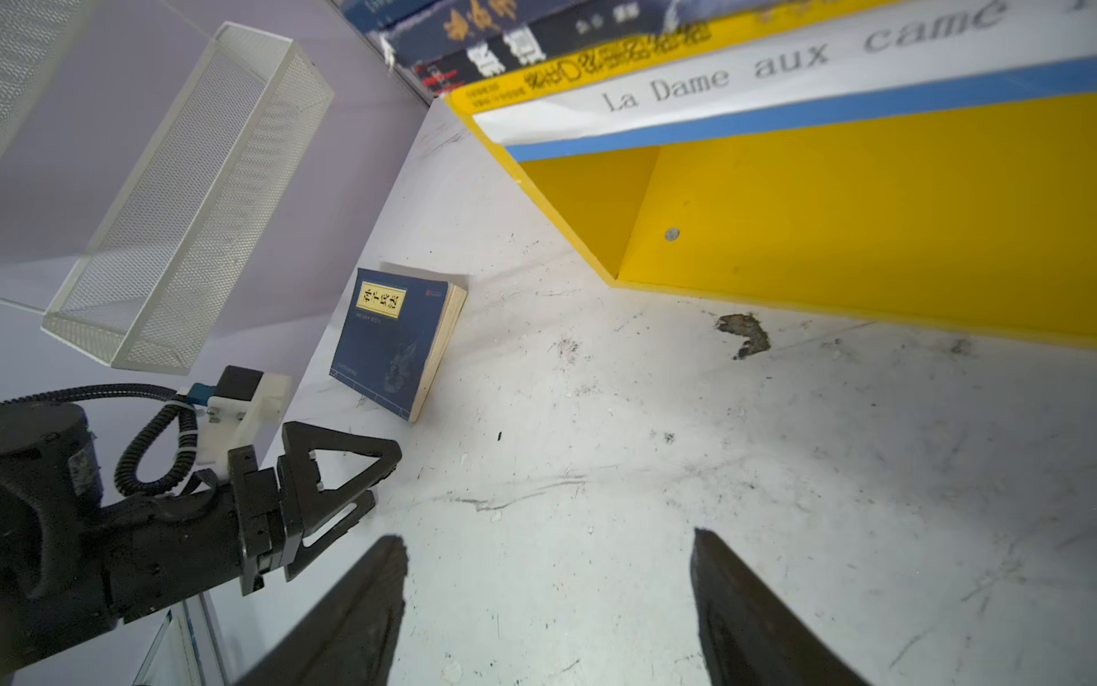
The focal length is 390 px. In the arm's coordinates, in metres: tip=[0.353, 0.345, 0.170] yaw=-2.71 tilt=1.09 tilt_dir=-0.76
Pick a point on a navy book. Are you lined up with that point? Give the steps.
Navy book: at (401, 312)
Going straight down, the gripper lands at: (700, 554)
Gap right in the picture ≈ -0.264 m
Gap up in the picture ≈ 0.216 m
Picture right, in the arm's axes = (cos(yaw), sin(yaw)) = (cos(-2.71), sin(-2.71)) = (-0.908, -0.418)
Picture up, in the arm's axes = (-sin(yaw), cos(yaw)) = (0.418, -0.908)
Move = gap right × picture right + gap up × picture up = -0.264 × (-0.908, -0.418) + 0.216 × (0.418, -0.908) = (0.330, -0.086) m
New position = tip + move = (0.353, 0.345) + (0.330, -0.086) = (0.683, 0.259) m
Distance to move = √(0.330² + (-0.086)²) = 0.341 m
Lined up (within 0.02 m)? 0.341 ≥ 0.02, so no
